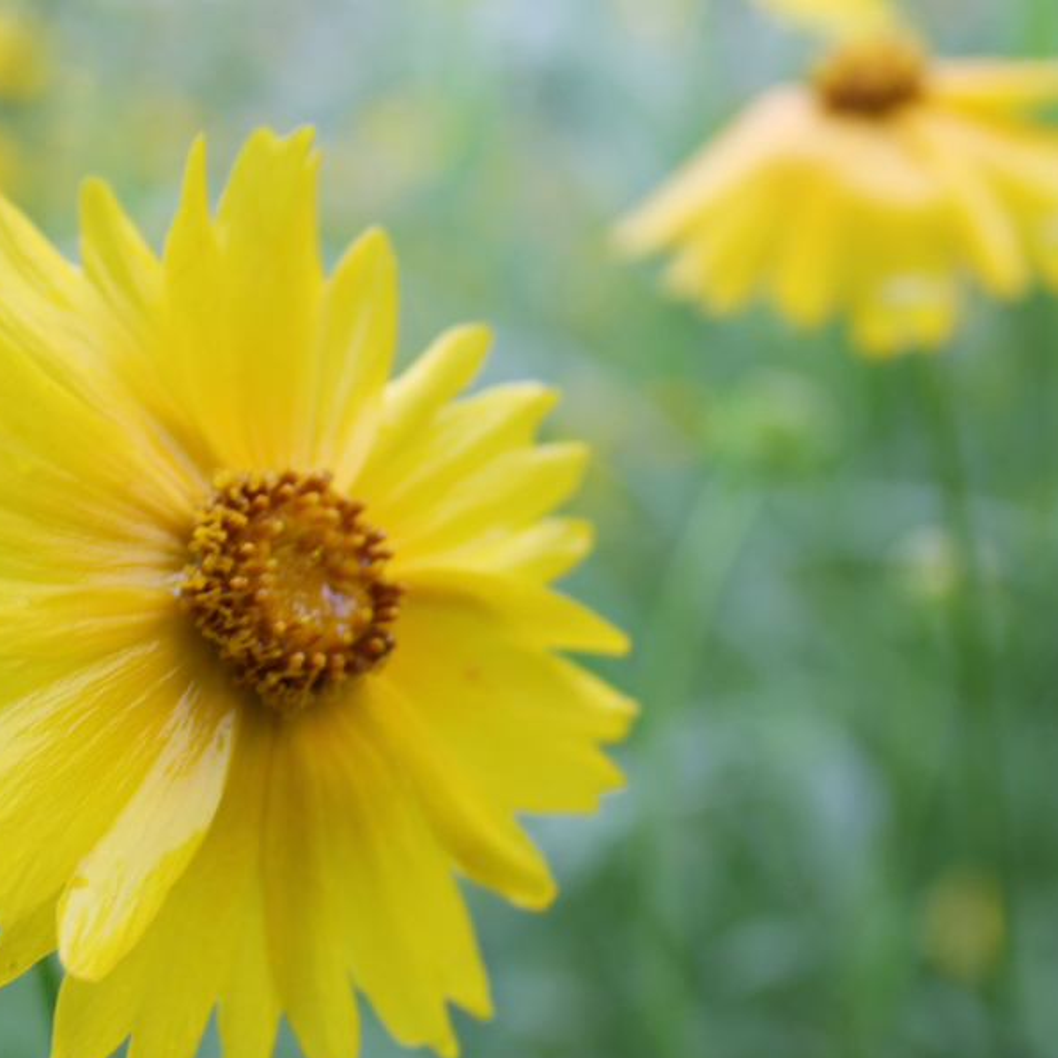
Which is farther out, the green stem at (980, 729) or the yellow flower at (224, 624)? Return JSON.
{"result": "green stem"}
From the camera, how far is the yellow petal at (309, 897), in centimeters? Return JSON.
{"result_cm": 11.0}
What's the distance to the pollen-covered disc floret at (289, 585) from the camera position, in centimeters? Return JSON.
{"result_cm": 11.2}
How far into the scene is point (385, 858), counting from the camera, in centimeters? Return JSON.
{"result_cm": 11.2}
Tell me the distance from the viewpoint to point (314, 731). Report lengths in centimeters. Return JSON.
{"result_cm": 11.4}
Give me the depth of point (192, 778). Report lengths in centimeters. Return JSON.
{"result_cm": 10.4}
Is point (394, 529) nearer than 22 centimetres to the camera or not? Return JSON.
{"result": true}
